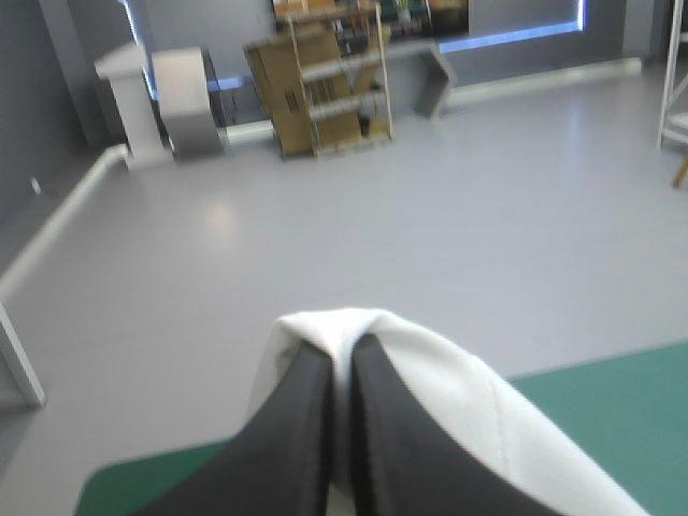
Between the point at [639, 47] and the point at [447, 461], the one closer to the camera is the point at [447, 461].
The camera sees the point at [434, 86] at a depth of 17.6ft.
The image puts the point at [192, 134] at a depth of 16.1ft.
From the lens, the point at [487, 337] is about 6.3ft away.
Between the point at [392, 399] and the point at [415, 98], the one more in the foreground is the point at [392, 399].
A straight line from the point at [434, 86] to the point at [392, 399] would be 18.2ft long.
distance from the point at [487, 337] to the point at [639, 47] is roughly 18.0ft
From the point at [415, 98] to the point at [447, 461] it is 18.3ft.
